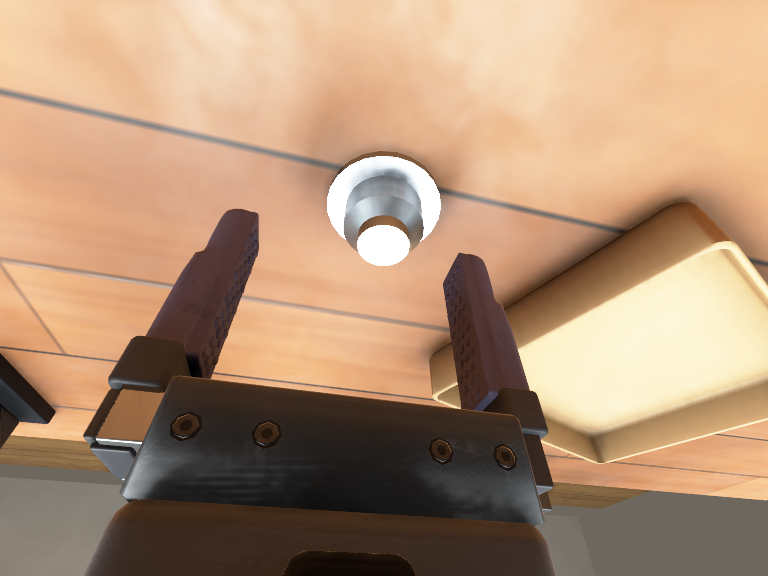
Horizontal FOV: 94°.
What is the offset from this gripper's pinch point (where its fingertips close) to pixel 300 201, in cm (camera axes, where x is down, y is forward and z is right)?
(-2.4, 2.6, -2.7)

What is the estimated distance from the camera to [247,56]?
0.380ft

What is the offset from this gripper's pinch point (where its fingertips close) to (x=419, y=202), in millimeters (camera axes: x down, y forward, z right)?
(-21, 15, 23)

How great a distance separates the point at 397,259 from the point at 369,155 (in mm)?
41

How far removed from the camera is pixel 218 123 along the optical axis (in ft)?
0.431

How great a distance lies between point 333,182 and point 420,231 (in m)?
0.040

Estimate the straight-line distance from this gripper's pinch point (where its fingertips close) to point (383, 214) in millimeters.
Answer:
17

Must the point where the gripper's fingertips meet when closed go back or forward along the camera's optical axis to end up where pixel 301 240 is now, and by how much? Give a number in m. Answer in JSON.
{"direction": "forward", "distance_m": 0.041}

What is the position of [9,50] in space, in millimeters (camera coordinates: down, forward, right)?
(-76, 115, -119)

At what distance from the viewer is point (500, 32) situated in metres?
0.111

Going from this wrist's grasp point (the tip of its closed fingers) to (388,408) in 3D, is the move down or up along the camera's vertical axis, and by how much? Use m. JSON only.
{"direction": "down", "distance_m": 0.037}

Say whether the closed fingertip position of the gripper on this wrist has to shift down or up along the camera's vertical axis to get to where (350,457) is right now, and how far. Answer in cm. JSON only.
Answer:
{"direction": "down", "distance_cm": 4.3}

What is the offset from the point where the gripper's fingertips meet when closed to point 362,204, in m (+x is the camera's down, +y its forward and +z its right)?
(-0.018, 0.005, 0.001)

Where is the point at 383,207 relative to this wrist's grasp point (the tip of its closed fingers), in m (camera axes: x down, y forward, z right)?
(-0.016, 0.004, 0.009)

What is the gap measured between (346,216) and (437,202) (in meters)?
0.039

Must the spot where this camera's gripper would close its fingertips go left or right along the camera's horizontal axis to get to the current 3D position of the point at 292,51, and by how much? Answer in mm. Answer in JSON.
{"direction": "left", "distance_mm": 20}

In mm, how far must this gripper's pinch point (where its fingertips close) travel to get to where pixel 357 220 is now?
14

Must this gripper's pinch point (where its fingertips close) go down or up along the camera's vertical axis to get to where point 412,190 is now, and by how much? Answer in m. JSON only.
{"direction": "up", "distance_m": 0.025}

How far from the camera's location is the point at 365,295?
0.199 m

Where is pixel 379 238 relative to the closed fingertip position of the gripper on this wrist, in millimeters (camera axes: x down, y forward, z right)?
(-5, 4, 7)
